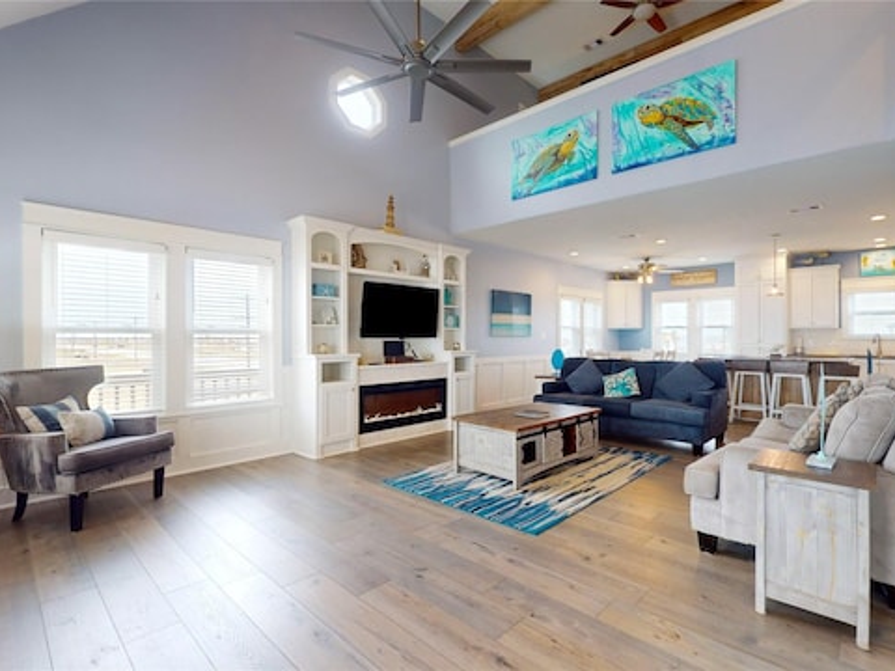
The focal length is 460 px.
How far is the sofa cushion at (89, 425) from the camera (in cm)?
317.2
